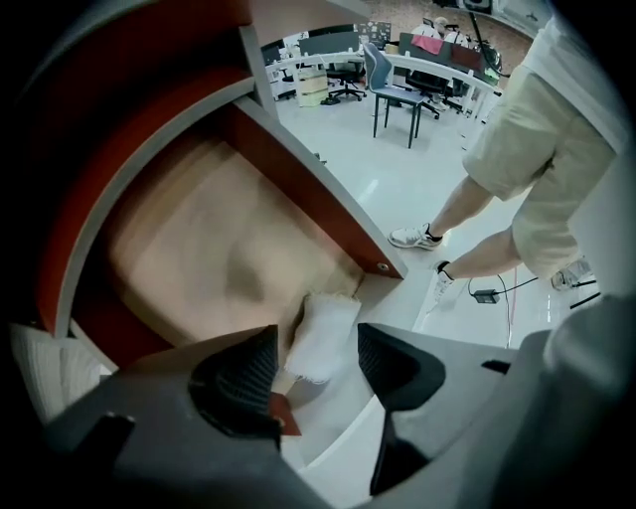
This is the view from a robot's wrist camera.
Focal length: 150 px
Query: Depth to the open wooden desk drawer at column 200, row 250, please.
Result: 10.5 centimeters
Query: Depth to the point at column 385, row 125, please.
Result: 124.8 centimeters
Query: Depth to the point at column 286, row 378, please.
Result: 13.6 centimeters
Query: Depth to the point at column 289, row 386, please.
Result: 13.6 centimeters
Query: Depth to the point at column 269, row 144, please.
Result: 8.6 centimeters
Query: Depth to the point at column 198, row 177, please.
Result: 10.1 centimeters
